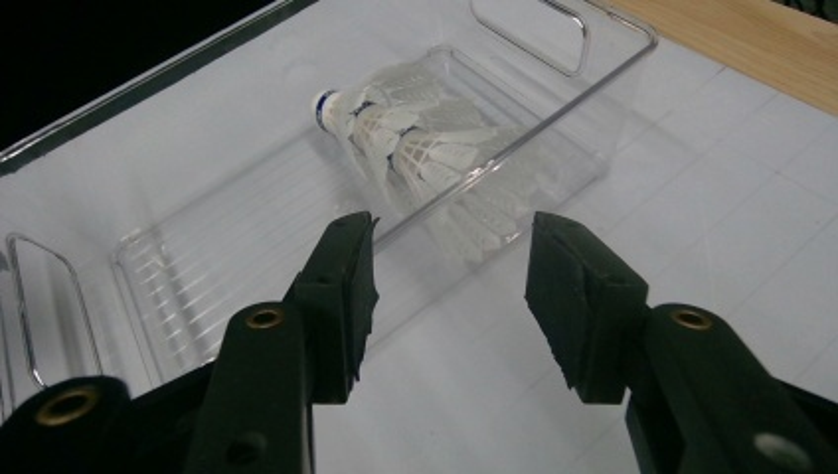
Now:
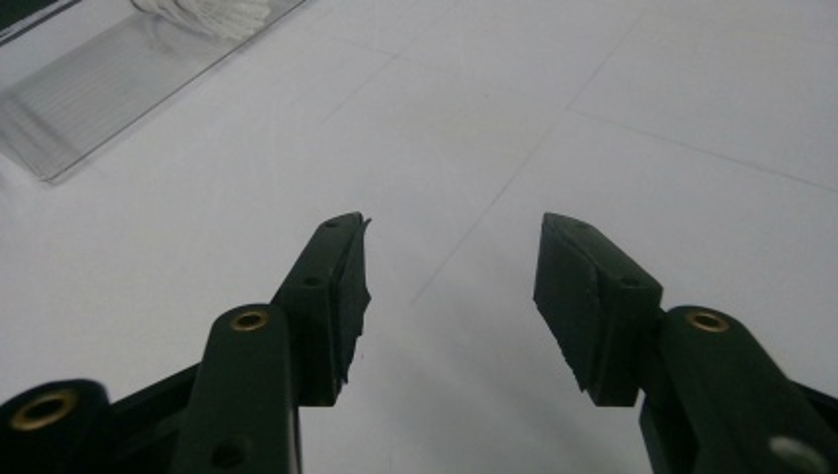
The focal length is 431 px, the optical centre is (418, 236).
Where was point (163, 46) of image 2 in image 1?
[354, 206]
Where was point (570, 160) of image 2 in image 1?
out of view
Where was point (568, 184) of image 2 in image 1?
out of view
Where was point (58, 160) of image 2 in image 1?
hidden
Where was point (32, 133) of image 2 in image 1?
[177, 333]
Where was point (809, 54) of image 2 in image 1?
out of view
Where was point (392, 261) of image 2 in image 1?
out of view
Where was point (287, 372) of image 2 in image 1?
on the gripper
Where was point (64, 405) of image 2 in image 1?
on the gripper
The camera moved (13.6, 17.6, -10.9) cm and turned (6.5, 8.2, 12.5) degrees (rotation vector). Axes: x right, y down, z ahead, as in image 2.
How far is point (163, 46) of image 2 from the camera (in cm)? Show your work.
Same point in image 1: (354, 206)
Lens distortion: small
With the camera's turn undone = (354, 206) rotated by (-6.5, -8.2, -12.5) degrees = (290, 276)
Shift in y = 276 - 46 = 230 px
Pixels from centre = 276 - 236 = 40 px
Depth = (focal length × move down - pixels from centre × move ahead) / shift = (431 × 17.6 - 40 × (-10.9)) / 230 = (7585.6 - (-436)) / 230 = 8021.6 / 230 = 34.9 cm
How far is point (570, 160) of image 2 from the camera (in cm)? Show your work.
Same point in image 1: out of view, so can't triangulate
Depth ≈ 20.6 cm
